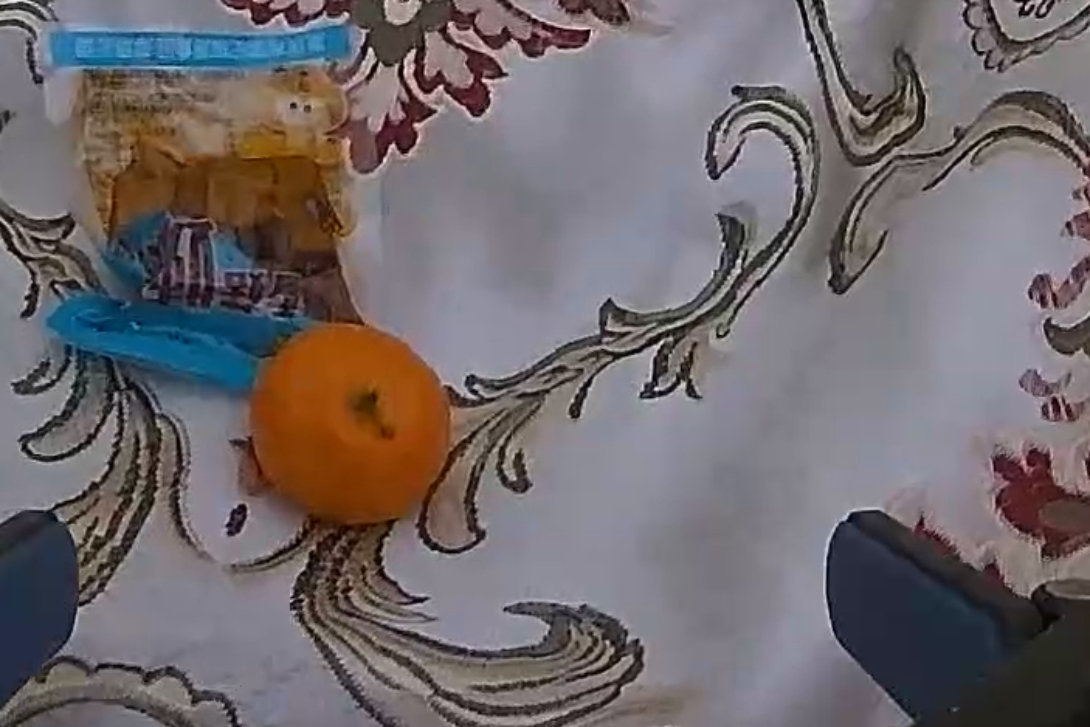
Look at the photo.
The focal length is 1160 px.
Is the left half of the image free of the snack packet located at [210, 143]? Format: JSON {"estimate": "no"}
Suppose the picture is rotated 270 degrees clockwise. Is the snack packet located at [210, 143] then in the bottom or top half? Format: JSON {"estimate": "bottom"}
